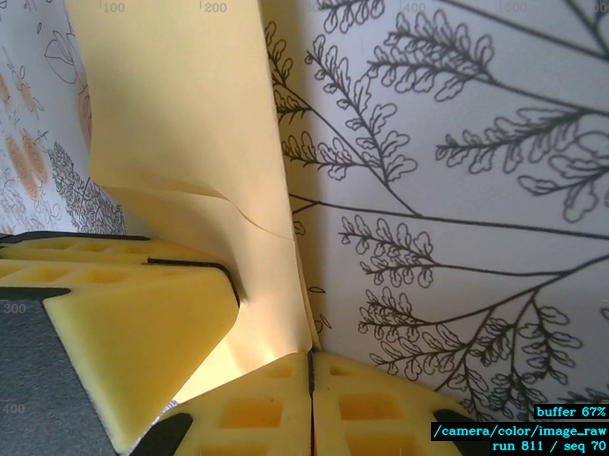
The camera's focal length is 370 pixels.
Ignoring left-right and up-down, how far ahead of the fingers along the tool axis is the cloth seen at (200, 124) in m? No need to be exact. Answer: ~0.02 meters
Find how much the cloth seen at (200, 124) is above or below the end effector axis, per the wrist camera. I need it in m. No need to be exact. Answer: up by 0.06 meters
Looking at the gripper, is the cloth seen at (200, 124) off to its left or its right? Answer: left
